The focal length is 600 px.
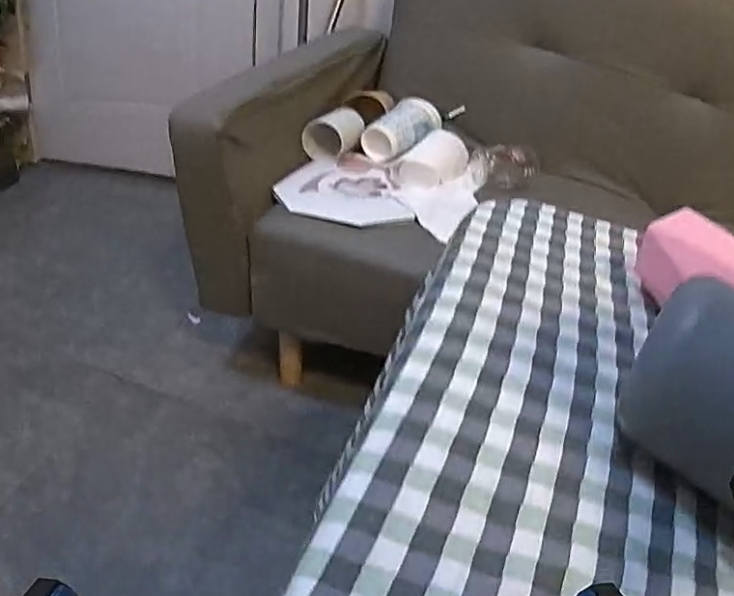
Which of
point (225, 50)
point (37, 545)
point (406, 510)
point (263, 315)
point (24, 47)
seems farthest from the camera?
point (24, 47)

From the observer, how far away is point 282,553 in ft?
2.27

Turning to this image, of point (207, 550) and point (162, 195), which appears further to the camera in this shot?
point (162, 195)

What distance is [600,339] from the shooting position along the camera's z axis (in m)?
0.26

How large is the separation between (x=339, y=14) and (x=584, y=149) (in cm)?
56.2

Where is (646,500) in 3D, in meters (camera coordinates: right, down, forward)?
(0.099, 0.066, 0.182)

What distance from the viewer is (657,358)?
0.18 m

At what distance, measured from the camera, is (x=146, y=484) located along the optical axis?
757mm

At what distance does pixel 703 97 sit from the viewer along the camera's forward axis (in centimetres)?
91.0

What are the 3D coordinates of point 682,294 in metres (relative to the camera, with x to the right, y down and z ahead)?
(0.106, -0.006, 0.181)

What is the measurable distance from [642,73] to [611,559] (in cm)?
101.5

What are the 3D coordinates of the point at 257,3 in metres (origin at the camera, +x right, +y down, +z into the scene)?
(-0.234, -0.693, 1.243)

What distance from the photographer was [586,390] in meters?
0.23

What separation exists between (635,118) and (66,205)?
1373 mm

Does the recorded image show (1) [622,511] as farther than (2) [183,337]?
No

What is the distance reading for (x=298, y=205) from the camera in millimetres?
806

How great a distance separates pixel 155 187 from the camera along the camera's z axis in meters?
1.55

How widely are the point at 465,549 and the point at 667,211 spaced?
102.0 cm

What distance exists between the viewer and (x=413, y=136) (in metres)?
0.95

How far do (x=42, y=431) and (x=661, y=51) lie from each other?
4.017ft

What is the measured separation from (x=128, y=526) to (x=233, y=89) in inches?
24.21

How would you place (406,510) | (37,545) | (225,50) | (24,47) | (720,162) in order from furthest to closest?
(24,47) → (225,50) → (720,162) → (37,545) → (406,510)

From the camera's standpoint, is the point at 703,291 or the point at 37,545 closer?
the point at 703,291
